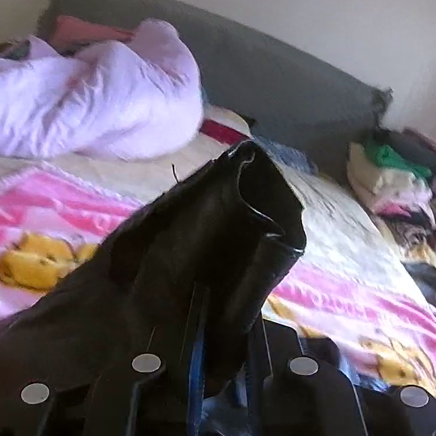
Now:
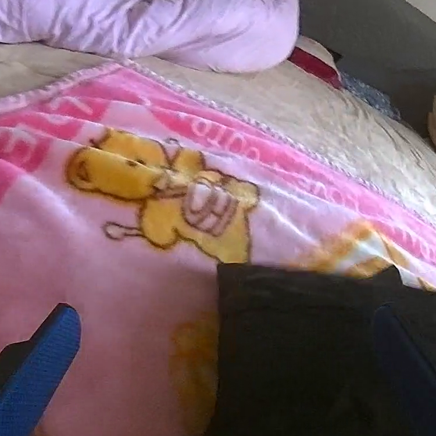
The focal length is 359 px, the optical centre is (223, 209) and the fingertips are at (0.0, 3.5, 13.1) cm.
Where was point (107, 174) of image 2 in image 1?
[24, 271]
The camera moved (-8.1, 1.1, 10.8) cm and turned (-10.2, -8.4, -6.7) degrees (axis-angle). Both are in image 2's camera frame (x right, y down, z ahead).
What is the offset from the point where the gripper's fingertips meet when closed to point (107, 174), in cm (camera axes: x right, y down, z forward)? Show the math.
Match in image 1: (24, 271)
Lens distortion: too large to triangulate
Estimated depth ~ 32.5 cm
Right of the camera ~ -10.9 cm
Down from the camera ~ -3.4 cm
From the fingertips = (right, down, depth) - fingertips = (-10.9, -3.4, 32.5) - (0.0, 3.5, 13.1) = (-10.9, -6.9, 19.4) cm
Between the fingers? no
